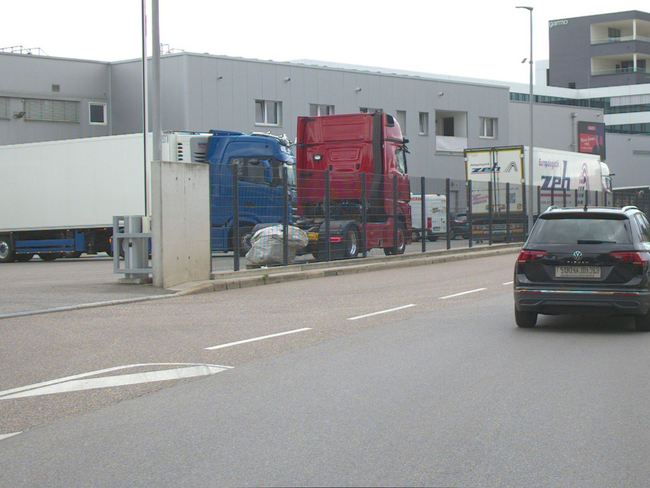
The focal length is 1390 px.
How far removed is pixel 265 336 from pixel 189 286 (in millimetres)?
7751

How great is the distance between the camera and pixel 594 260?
17.1 meters

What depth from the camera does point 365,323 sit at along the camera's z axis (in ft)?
62.6

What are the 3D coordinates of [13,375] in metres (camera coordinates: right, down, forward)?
(-2.81, 1.18, 12.59)

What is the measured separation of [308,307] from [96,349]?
22.5 ft

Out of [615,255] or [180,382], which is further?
[615,255]

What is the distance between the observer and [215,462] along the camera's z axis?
27.7 ft

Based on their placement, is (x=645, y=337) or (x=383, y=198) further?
(x=383, y=198)

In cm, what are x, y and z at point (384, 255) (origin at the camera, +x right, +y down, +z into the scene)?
(149, 28, 3469)

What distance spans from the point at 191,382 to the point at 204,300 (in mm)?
10137

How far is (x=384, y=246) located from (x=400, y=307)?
45.2 feet

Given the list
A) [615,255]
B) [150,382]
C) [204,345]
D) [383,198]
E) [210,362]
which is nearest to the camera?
[150,382]

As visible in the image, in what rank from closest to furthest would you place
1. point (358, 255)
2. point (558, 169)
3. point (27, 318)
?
point (27, 318), point (358, 255), point (558, 169)

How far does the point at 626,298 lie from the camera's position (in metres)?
16.9

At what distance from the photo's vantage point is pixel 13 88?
69.7m

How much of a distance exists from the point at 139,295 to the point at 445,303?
5007mm

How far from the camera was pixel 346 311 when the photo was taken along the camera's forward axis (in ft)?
68.5

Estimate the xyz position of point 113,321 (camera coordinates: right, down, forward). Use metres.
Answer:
(-2.79, 1.01, 18.35)

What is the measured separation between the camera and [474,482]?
309 inches

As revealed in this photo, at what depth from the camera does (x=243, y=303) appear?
2213 cm

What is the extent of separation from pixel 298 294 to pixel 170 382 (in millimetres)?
11794

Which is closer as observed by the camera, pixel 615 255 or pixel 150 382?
pixel 150 382

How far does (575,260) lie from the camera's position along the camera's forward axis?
56.5 ft
